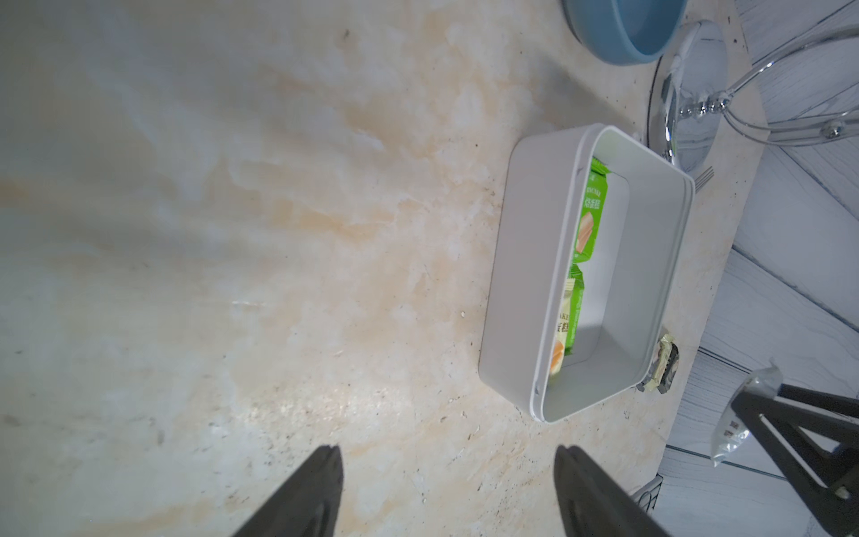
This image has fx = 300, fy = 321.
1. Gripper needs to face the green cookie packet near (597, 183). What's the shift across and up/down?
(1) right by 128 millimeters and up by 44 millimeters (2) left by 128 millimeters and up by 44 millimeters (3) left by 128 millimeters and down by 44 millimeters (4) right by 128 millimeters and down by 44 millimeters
(1)
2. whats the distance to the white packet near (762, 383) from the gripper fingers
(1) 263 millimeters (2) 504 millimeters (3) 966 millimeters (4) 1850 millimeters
(1)
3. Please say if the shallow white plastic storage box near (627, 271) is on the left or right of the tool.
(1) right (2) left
(1)
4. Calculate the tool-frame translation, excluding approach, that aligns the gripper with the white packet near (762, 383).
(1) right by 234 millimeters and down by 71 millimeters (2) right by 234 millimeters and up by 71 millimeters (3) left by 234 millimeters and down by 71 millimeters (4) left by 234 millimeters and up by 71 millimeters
(1)
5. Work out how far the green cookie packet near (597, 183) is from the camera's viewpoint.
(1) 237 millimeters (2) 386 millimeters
(1)
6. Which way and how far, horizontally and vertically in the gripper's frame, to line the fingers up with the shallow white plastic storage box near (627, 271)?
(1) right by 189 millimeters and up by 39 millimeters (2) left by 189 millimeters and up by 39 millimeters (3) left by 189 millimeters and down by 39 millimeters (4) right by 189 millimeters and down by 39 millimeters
(4)
